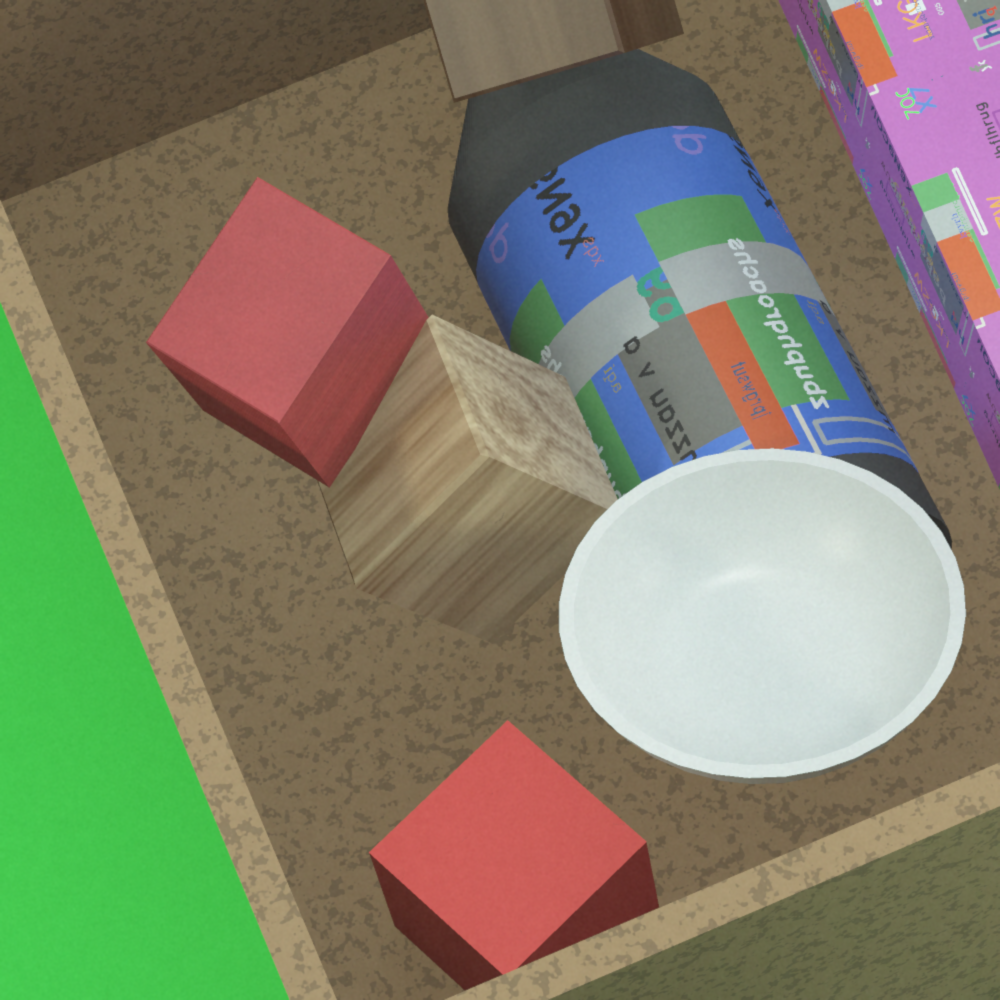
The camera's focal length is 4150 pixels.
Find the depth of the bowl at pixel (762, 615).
Approximately 857 mm.
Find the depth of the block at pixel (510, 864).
Approximately 866 mm.
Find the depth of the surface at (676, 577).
Approximately 860 mm.
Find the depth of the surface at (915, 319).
Approximately 964 mm.
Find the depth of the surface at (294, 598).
Approximately 948 mm.
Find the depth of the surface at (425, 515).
Approximately 859 mm.
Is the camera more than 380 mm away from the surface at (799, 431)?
yep
